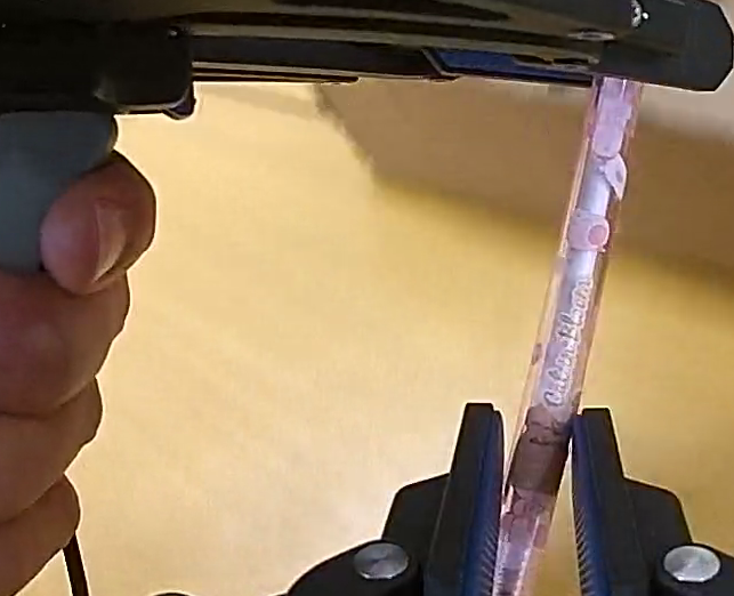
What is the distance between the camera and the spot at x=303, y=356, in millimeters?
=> 292 millimeters
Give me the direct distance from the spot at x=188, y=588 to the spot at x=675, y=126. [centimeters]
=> 22.7 centimeters
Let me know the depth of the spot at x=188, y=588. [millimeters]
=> 237 millimeters
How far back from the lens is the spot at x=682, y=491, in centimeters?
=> 19.4 centimeters
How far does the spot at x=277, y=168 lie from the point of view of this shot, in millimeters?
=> 395 millimeters
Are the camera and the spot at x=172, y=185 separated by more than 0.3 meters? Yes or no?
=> yes
